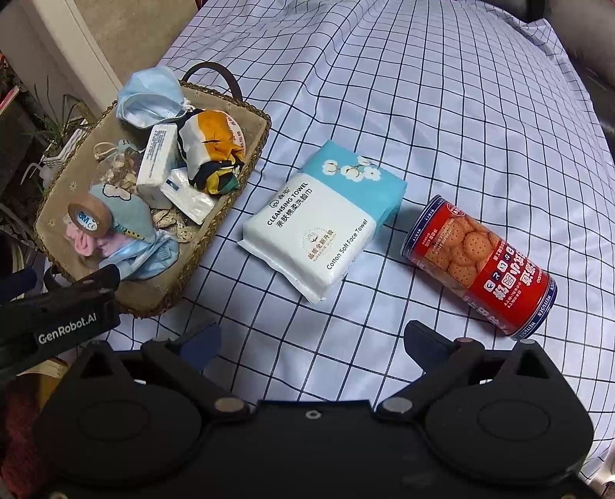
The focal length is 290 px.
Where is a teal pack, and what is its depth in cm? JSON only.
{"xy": [370, 187], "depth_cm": 27.0}
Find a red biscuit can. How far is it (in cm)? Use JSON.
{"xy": [494, 278], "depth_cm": 21.1}
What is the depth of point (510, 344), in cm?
23.3
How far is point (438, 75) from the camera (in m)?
0.352
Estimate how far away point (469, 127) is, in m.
0.324
